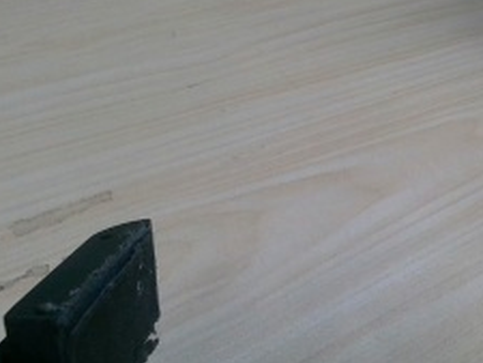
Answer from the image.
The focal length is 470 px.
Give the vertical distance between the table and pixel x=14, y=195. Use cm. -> 0.0 centimeters
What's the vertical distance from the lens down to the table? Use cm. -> 14.5 centimeters
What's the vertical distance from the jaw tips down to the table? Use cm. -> 5.4 centimeters
